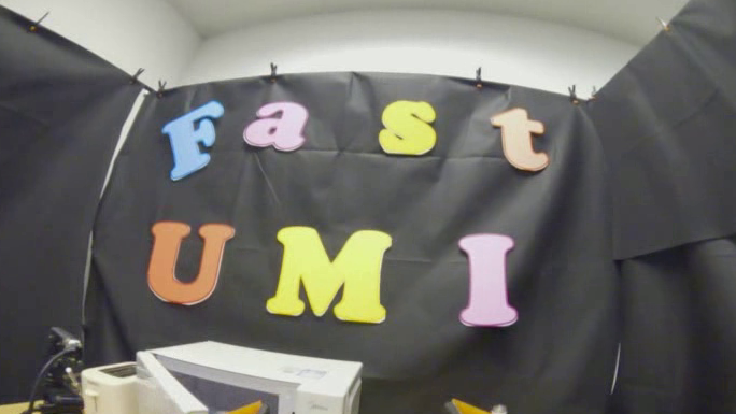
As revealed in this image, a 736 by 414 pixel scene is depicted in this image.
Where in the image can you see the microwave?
(276, 405)

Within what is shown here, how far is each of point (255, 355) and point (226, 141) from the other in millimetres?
892

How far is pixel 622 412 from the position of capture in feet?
1.973

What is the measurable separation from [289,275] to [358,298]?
0.738 feet

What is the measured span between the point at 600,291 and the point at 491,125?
732 millimetres

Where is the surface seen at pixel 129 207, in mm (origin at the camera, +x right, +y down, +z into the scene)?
(-920, -49, 1119)

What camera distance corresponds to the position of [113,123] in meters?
1.202

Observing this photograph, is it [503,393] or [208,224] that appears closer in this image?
[503,393]

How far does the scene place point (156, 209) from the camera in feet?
3.664

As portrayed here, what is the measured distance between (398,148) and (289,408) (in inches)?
36.88

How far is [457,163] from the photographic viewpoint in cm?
111.3

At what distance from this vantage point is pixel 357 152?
116.8 centimetres

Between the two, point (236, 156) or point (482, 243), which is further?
point (236, 156)

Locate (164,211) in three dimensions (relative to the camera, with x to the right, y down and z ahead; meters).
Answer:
(-0.743, -0.015, 1.114)

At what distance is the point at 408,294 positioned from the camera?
95.7 cm

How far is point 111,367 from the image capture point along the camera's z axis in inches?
24.21

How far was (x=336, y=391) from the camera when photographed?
489mm
